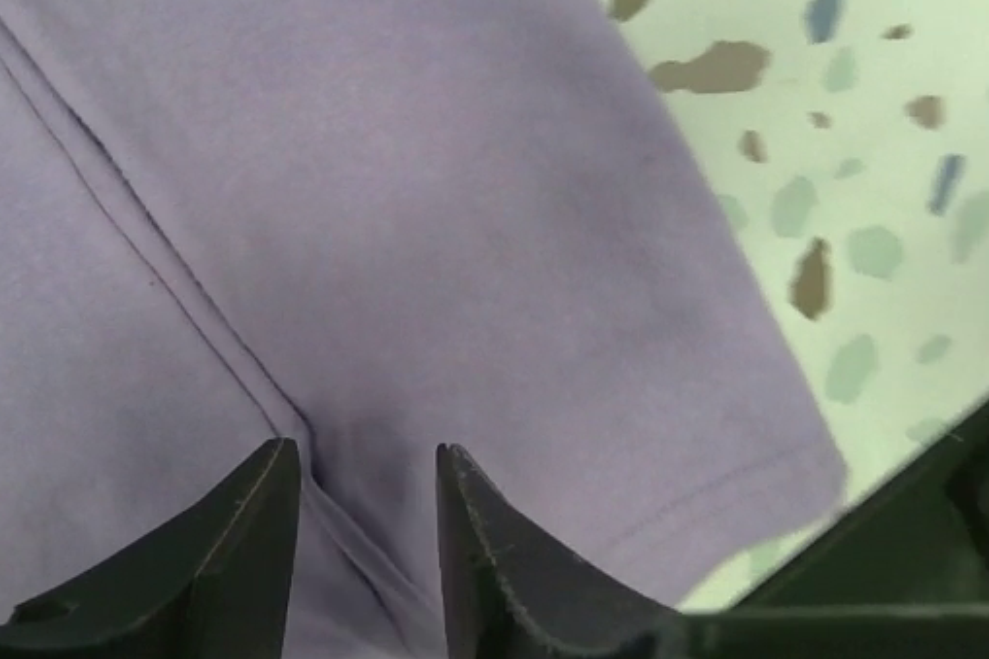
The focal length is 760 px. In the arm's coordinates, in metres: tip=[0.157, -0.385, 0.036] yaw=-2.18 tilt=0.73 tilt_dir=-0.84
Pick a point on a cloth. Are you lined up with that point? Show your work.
Cloth: at (181, 162)
Going straight down, the gripper lands at: (348, 429)
Gap right in the image ≈ -0.034 m
Gap up in the image ≈ 0.058 m
Image right, in the arm's axes = (cos(yaw), sin(yaw)) = (cos(-2.18), sin(-2.18)) = (-0.572, -0.820)
Image up, in the arm's axes = (-sin(yaw), cos(yaw)) = (0.820, -0.572)
Move = gap right × image right + gap up × image up = -0.034 × (-0.572, -0.820) + 0.058 × (0.820, -0.572) = (0.067, -0.005) m
Target = tip + move = (0.157, -0.385) + (0.067, -0.005) = (0.224, -0.390) m
Distance to move = √(0.067² + (-0.005)²) = 0.067 m
Lined up (within 0.02 m)? 0.067 ≥ 0.02, so no
